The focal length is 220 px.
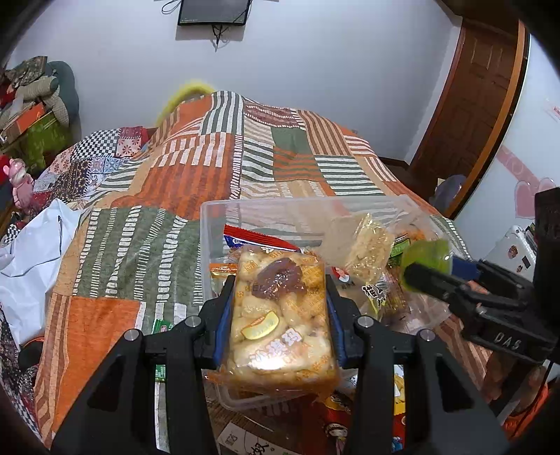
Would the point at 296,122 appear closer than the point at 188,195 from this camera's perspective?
No

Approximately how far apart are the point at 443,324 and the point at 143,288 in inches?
13.73

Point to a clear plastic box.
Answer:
(210, 224)

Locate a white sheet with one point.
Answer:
(32, 252)

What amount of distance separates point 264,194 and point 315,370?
0.344 m

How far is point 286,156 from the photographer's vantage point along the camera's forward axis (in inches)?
19.99

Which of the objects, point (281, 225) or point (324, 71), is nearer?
point (281, 225)

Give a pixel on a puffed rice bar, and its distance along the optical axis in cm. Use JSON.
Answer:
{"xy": [371, 245], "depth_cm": 16.4}

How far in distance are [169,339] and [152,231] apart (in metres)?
0.190

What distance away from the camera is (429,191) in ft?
5.807

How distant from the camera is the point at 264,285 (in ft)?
0.314

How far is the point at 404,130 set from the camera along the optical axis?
1.736 meters

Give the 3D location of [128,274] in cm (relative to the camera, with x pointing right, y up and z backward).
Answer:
(-15.7, -5.1, -17.8)

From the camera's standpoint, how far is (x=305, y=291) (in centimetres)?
9.8

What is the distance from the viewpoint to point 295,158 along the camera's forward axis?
0.518 m

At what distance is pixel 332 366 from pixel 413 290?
0.100 meters

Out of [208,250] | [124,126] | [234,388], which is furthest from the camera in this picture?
[124,126]

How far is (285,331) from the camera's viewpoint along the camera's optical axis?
8.0cm

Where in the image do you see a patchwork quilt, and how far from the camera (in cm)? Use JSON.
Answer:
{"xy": [168, 182], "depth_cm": 34.0}

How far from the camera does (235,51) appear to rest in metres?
0.977

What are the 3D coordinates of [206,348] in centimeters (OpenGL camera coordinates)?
(-2.6, -4.3, -6.5)
